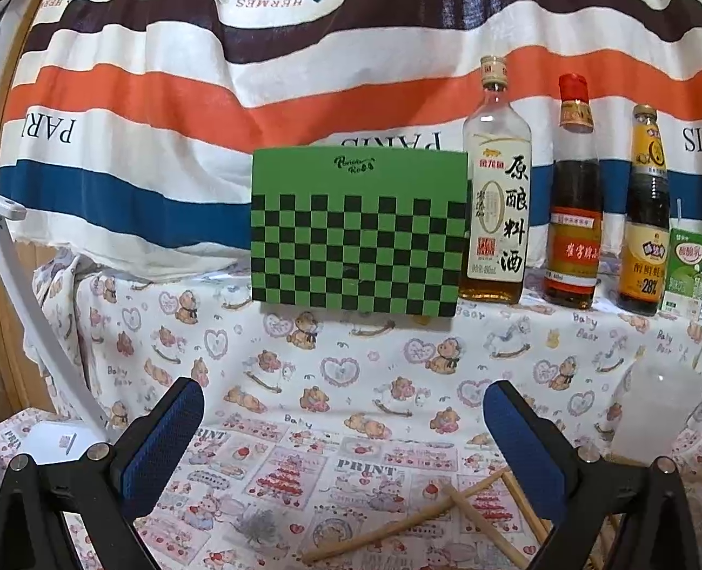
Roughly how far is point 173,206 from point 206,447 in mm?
254

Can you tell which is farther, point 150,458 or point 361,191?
point 361,191

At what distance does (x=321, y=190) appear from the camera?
249 mm

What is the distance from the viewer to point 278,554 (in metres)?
0.17

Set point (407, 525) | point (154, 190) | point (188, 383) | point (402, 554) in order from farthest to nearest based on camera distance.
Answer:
point (154, 190), point (407, 525), point (402, 554), point (188, 383)

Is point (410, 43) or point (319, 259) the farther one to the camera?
point (410, 43)

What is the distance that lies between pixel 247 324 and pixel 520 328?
10.00 inches

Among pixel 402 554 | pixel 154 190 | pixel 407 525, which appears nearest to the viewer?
pixel 402 554

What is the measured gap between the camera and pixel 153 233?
0.33 m

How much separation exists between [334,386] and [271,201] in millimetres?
178

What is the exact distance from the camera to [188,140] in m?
0.30

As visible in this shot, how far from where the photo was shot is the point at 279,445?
0.29m

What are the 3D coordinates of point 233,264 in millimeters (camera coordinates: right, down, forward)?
(-137, -24, 369)

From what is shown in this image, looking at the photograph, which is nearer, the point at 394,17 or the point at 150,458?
the point at 150,458

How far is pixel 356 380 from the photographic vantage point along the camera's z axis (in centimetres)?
30.1

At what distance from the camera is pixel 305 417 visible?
319 mm

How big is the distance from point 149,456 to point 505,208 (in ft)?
1.02

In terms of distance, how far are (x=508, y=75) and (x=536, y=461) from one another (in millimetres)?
373

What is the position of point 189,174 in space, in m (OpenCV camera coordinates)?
(-0.168, -0.116, 0.306)

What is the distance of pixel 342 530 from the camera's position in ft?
0.64

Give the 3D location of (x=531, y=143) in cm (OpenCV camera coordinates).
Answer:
(17.6, -13.6, 26.7)

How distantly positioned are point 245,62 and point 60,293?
0.38m

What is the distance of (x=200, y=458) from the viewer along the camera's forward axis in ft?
0.84
